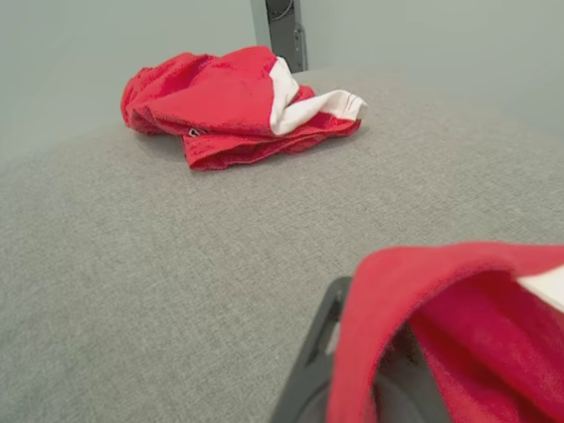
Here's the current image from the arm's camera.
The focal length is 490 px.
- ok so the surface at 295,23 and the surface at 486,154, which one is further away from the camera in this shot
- The surface at 295,23
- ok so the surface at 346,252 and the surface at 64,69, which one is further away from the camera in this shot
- The surface at 64,69
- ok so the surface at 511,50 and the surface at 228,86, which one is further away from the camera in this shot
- The surface at 511,50
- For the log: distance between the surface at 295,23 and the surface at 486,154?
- ~924 mm
